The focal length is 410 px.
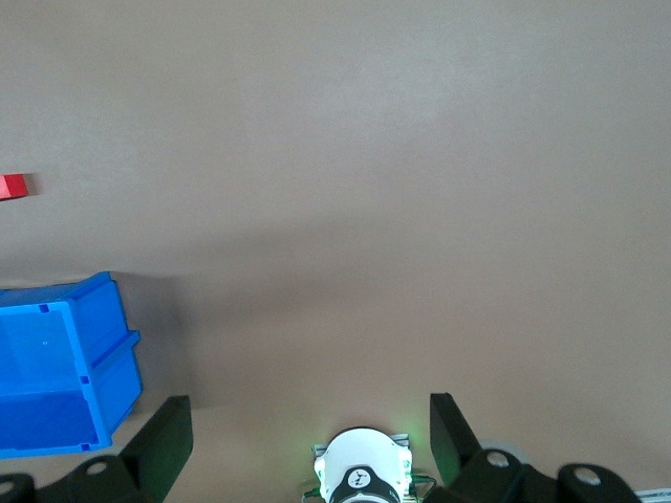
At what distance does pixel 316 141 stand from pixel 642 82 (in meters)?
0.50

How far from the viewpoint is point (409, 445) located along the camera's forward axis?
784 millimetres

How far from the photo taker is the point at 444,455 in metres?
0.13

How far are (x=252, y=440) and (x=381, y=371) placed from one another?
11.61 inches

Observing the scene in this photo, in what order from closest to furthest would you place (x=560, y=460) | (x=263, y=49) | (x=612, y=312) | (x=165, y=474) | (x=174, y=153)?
(x=165, y=474) < (x=263, y=49) < (x=174, y=153) < (x=612, y=312) < (x=560, y=460)

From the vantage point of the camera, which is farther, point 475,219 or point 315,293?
point 315,293

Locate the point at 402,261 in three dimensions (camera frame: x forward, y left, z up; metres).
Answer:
(0.689, -0.108, -0.014)

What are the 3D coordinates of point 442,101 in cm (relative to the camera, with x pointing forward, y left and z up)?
(62.1, -16.1, 23.4)

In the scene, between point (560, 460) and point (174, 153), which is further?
point (560, 460)

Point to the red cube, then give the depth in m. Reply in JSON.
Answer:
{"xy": [13, 188], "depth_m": 0.648}

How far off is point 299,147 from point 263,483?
2.192 ft

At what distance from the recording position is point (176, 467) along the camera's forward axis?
134mm

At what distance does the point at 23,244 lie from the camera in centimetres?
70.4

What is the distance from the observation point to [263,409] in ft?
2.54

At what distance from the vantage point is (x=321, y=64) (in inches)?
24.17

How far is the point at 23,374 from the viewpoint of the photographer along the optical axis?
74.9 centimetres

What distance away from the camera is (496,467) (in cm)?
10.0

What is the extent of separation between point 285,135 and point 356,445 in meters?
0.56
